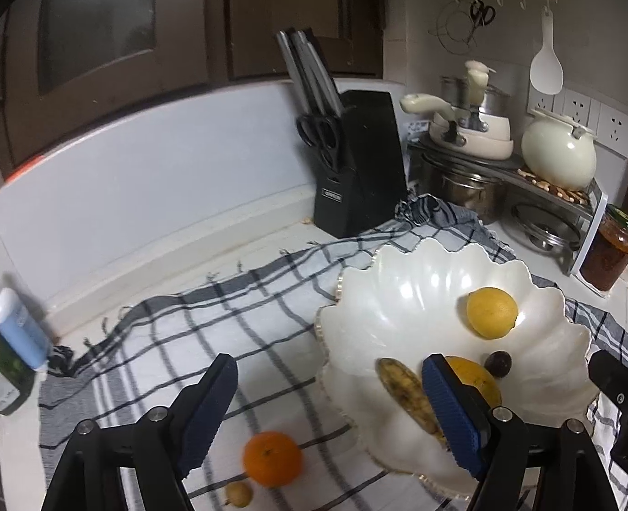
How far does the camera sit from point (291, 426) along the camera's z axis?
8.57 inches

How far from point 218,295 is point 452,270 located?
0.303 metres

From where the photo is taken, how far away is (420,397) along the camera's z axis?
196mm

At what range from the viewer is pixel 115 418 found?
0.212 meters

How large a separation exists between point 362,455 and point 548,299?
0.268 metres

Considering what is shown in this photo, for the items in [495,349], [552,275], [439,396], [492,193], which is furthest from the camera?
[492,193]

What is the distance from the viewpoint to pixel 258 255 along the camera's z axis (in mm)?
437

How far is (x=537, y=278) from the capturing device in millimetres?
336

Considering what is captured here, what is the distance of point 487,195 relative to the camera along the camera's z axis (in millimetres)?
451

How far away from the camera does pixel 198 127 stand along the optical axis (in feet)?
1.136

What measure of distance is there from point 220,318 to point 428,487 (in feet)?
0.956

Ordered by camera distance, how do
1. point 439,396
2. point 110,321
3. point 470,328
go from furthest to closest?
point 110,321, point 470,328, point 439,396

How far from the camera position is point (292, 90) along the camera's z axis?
15.67 inches

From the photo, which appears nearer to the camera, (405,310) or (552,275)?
(405,310)

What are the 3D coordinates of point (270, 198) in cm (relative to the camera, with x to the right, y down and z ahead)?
(-7.5, -9.8, 47.5)

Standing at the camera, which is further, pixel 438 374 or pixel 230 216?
pixel 230 216

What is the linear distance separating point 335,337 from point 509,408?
0.623 feet

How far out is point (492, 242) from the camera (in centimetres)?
41.3

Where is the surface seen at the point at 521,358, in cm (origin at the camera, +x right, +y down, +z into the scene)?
(23.1, 11.0, 23.6)

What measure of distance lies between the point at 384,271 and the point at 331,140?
198mm

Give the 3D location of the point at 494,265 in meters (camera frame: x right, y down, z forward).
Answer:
(0.224, 0.007, 0.299)

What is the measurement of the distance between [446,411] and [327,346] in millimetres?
147

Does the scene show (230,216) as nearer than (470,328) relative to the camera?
No
